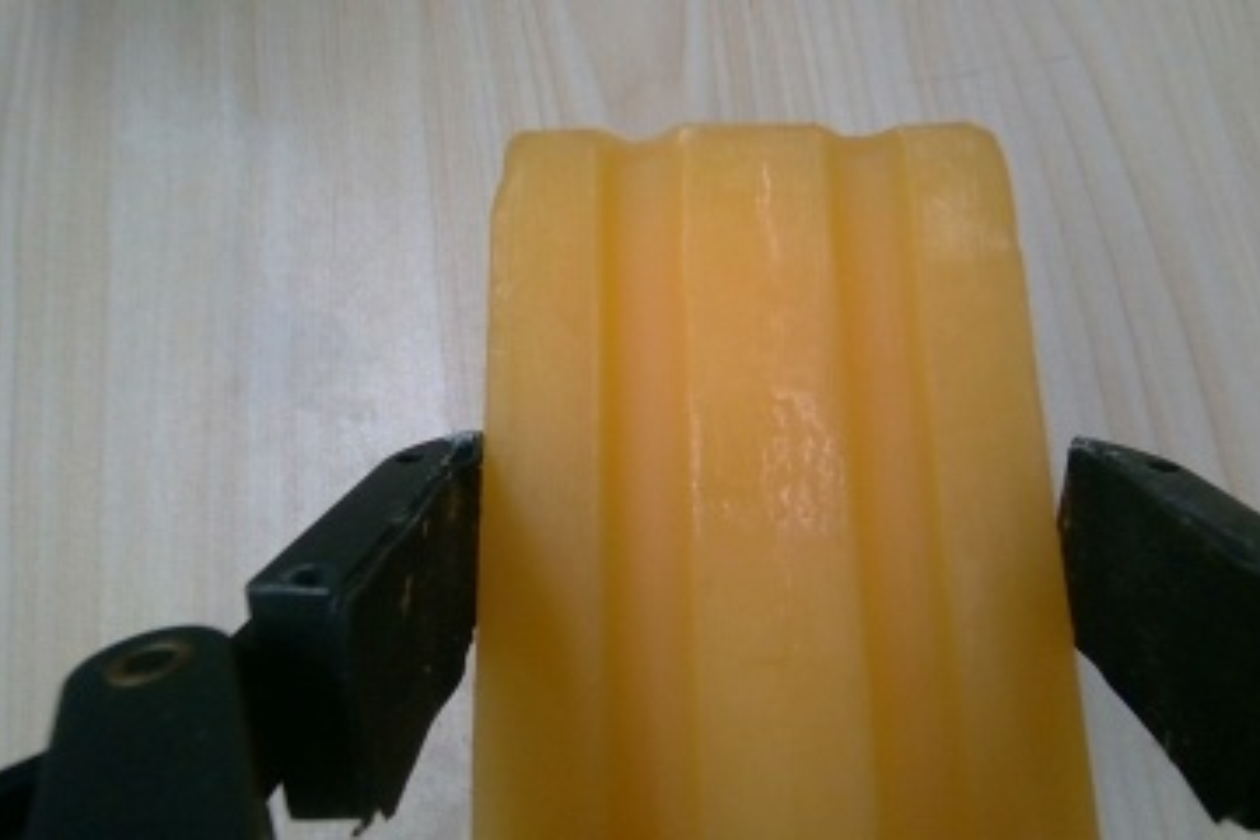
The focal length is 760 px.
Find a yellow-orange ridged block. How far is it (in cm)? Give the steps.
Pixel: (775, 659)
Endpoints: (484, 482), (1048, 482)
Apparent span = 1048 - 484 = 564 px
Real span ≈ 6.0 cm
Depth = focal length · real span / apparent span = 760 · 6.0 / 564 = 8.1 cm
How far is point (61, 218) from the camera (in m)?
0.196
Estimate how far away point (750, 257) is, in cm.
9.9
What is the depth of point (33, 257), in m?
0.193
